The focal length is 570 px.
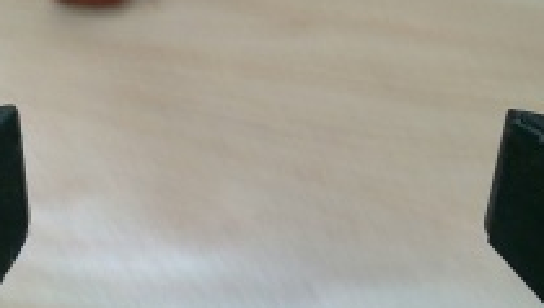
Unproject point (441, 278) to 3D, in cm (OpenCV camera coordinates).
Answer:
(4.7, 3.5, 16.8)

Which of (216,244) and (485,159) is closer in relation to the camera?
(216,244)

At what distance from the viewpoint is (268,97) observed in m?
0.209

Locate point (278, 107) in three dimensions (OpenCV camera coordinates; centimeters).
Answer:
(0.2, -1.7, 20.6)

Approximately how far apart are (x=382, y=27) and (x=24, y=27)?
151 mm

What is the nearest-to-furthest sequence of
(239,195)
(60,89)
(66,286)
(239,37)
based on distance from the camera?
(66,286), (239,195), (60,89), (239,37)

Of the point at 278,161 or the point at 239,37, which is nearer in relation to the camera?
the point at 278,161

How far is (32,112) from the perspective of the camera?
198mm

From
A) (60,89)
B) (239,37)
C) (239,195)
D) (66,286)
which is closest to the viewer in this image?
(66,286)

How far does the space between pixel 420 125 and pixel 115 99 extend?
0.363 feet

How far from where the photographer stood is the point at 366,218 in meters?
0.179

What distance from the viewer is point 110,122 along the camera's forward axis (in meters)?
0.197

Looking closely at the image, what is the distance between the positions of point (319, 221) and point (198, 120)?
5.7 centimetres

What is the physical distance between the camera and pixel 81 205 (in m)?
0.176

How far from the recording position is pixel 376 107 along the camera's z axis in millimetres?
208

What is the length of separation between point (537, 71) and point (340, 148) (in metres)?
0.088

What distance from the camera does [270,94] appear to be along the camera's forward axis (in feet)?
0.687

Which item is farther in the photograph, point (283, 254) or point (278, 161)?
point (278, 161)

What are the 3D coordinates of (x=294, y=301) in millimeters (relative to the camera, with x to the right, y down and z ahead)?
(6, 41, 161)

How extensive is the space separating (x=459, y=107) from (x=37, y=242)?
15.2cm

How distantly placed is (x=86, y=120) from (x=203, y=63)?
0.167ft

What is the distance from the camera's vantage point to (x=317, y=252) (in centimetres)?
17.1

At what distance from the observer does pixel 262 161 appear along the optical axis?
7.48 inches
